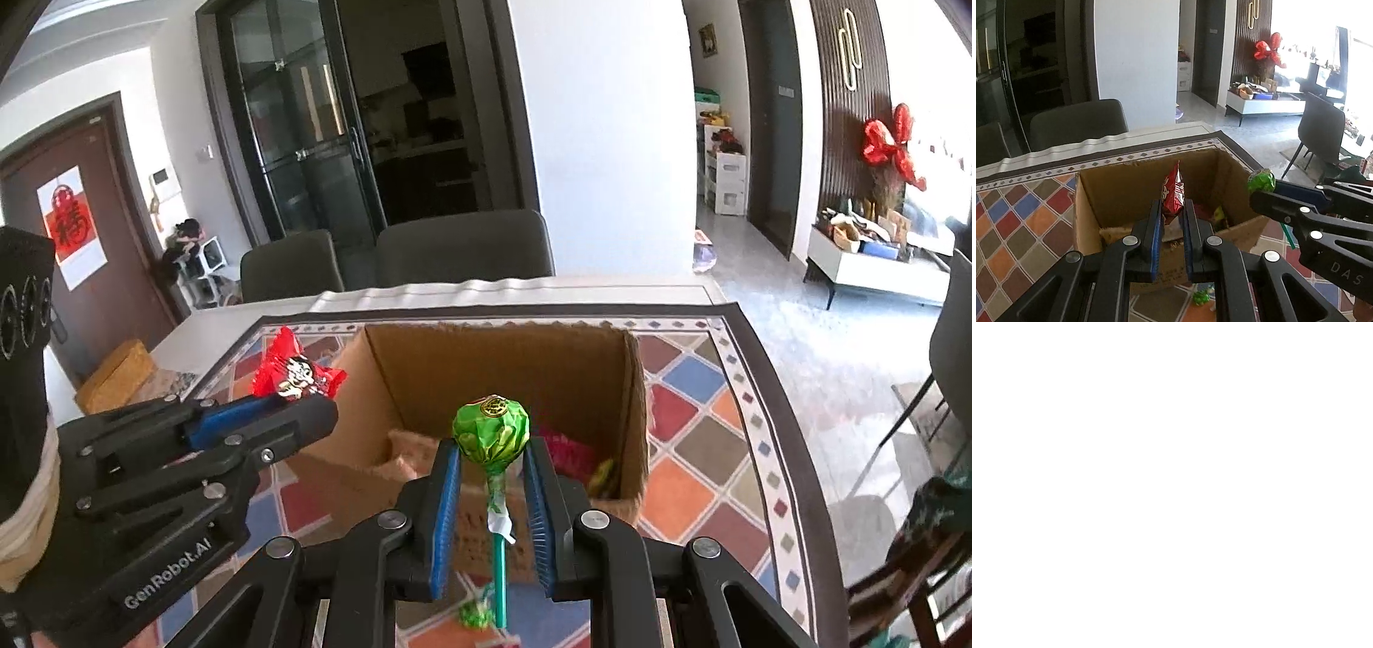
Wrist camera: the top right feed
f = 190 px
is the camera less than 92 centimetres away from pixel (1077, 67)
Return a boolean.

false

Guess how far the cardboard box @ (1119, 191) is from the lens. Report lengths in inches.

The camera is 11.2 inches from the cardboard box @ (1119, 191).

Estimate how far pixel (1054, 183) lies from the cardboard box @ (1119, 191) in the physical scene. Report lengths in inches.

Straight line: 10.7 inches.

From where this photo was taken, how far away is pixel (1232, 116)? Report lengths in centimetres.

I'd estimate 266.9 centimetres.

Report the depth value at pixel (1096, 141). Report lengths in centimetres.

Around 59.5 centimetres.

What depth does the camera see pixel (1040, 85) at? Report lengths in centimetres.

It's about 235.8 centimetres away.

